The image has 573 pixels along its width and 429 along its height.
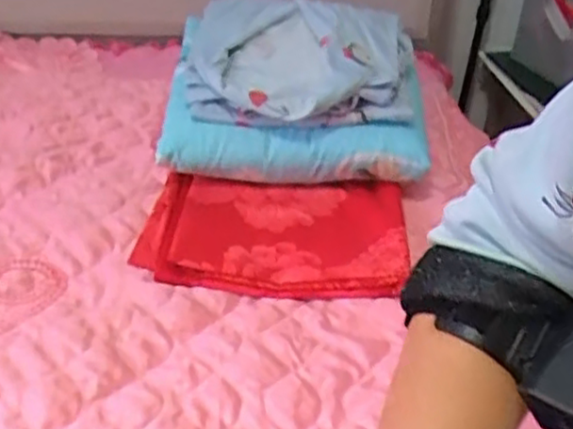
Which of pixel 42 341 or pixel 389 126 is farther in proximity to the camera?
pixel 389 126

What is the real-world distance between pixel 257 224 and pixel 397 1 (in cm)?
51.0

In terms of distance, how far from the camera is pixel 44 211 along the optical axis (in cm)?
94.5

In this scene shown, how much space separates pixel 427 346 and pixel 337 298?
0.446 metres

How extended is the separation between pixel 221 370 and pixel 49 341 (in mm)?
183

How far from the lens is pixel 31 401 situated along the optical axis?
704mm

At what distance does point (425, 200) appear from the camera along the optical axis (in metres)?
0.935

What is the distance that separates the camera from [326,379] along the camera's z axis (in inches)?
28.68

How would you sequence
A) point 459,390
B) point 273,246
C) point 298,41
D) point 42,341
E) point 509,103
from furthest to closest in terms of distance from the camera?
point 509,103
point 298,41
point 273,246
point 42,341
point 459,390

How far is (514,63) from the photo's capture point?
1352 mm

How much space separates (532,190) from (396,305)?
474 millimetres

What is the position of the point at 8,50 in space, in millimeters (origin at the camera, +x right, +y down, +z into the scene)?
(-502, -298, 1315)

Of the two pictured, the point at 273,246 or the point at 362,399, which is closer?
the point at 362,399

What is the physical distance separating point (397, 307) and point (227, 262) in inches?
8.00

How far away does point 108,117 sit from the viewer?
3.690ft

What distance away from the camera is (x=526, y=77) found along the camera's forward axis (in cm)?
136.8

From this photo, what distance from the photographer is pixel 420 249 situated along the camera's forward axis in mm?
843

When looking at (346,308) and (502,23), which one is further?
(502,23)

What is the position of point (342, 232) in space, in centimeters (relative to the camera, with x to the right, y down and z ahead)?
(6.8, 2.2, 87.5)

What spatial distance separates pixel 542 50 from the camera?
1.367 m

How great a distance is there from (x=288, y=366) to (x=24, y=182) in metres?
0.480

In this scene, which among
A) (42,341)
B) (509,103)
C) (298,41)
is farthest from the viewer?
(509,103)

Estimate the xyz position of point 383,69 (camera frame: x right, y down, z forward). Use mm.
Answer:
(125, -188, 925)
